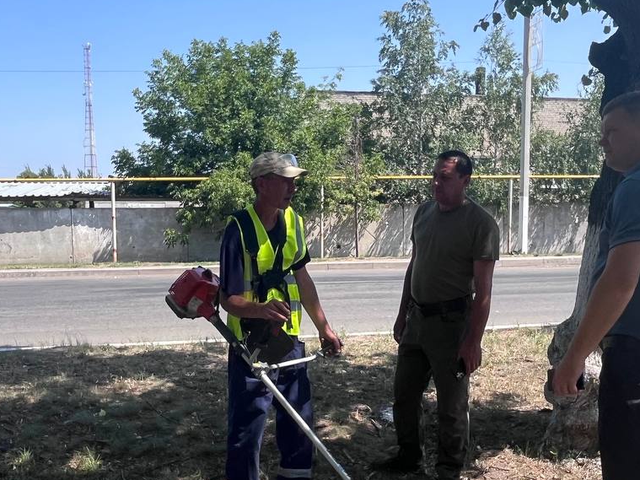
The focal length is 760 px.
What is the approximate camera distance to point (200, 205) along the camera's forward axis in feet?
67.5

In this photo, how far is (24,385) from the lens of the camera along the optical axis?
5561 mm

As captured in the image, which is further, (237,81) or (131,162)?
(131,162)

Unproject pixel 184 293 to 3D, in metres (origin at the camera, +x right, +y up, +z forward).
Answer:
(-0.63, -0.25, 3.51)

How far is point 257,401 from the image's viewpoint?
11.9 feet

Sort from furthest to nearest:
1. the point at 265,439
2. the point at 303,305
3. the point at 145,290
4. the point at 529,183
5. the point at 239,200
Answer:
the point at 529,183 > the point at 239,200 > the point at 145,290 > the point at 265,439 > the point at 303,305

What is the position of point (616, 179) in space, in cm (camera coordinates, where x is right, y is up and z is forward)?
(172, 35, 445)

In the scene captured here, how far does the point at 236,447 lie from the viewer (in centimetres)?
365

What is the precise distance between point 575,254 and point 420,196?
4.91 m

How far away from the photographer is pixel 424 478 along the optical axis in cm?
423

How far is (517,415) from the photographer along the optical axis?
17.0 ft

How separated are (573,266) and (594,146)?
287 inches

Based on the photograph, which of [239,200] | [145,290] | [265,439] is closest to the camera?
[265,439]

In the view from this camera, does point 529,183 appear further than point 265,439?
Yes

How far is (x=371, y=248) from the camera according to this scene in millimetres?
22831

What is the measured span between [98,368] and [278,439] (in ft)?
9.31

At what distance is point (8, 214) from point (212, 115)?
6.20 meters

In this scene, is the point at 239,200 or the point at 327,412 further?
the point at 239,200

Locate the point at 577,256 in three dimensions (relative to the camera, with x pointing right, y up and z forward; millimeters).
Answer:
(7414, -473, 22021)

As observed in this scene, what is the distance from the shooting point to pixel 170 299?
11.8ft

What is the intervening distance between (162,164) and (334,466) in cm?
1930

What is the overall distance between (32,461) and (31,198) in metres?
18.5

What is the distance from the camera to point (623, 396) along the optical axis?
2.72 meters
